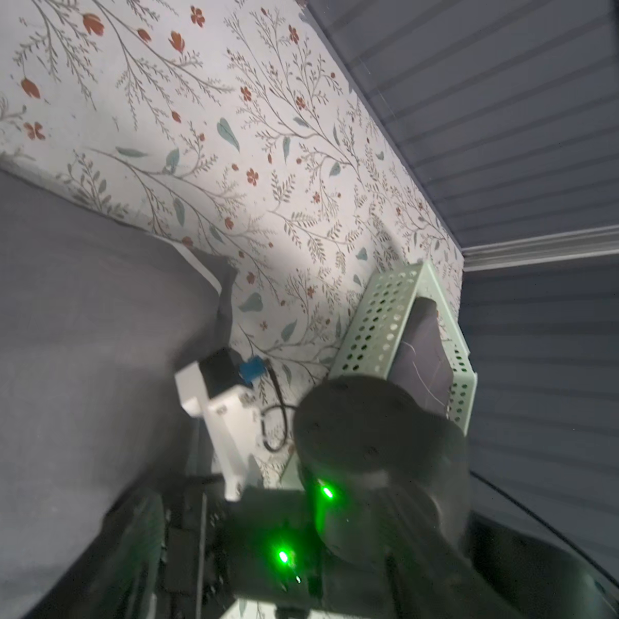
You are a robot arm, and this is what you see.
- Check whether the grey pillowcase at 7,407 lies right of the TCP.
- no
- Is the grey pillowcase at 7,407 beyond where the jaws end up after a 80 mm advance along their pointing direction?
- yes
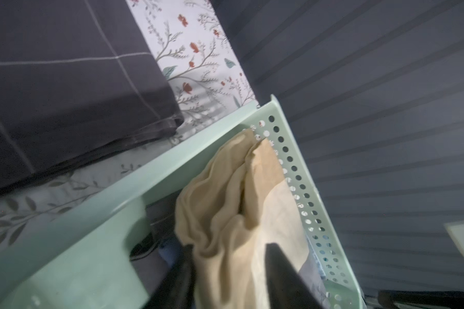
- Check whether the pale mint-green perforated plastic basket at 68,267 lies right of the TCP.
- no
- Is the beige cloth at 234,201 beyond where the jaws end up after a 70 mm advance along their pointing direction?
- no
